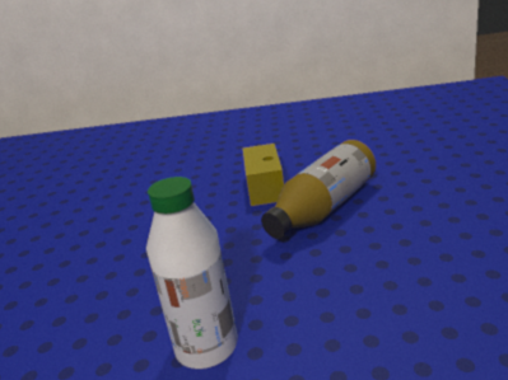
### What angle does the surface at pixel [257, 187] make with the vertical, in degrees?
approximately 0°

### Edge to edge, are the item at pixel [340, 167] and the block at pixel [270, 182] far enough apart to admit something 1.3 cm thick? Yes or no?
yes

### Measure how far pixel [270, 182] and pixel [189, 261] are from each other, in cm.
approximately 25.4 cm

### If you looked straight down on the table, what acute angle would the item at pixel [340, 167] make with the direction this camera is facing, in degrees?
approximately 45°

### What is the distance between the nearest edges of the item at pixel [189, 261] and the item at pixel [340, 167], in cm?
approximately 10.4 cm

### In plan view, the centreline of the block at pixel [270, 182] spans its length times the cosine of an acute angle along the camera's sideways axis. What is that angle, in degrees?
approximately 86°

